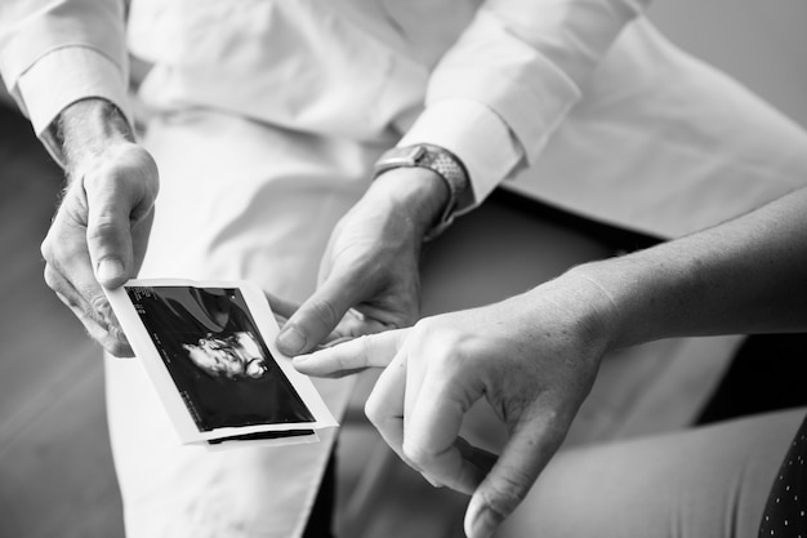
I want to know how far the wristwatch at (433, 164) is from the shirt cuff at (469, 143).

3 cm

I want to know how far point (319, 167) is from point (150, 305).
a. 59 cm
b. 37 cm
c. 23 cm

c

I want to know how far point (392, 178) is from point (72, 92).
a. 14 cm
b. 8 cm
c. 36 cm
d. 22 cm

d

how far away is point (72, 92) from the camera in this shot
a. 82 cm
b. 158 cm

a

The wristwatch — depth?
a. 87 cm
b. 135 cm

a

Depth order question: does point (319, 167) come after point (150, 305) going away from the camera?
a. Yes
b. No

a

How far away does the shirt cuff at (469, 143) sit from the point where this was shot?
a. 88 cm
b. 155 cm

a

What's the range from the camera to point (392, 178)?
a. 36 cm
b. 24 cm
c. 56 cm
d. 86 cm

d

